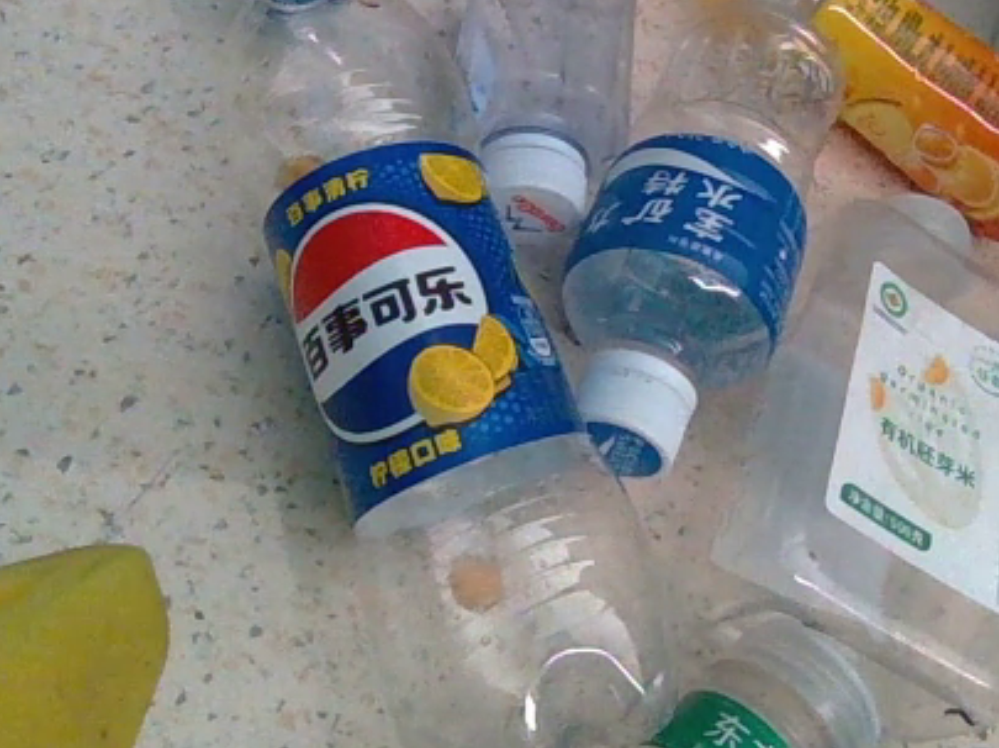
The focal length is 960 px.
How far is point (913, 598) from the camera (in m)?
0.23
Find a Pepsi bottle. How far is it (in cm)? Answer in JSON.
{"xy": [511, 625], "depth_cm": 19.0}
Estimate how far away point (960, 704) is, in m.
0.23
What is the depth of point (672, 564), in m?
0.27
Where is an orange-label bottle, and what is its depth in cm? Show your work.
Location: (955, 114)
Endpoints: (897, 166), (989, 47)
Apparent size = √((989 − 897)² + (166 − 47)²) = 150 px
Physical size ≈ 5.6 cm
Depth = focal length × physical size ÷ apparent size = 960 × 5.6 ÷ 150 = 35.8 cm
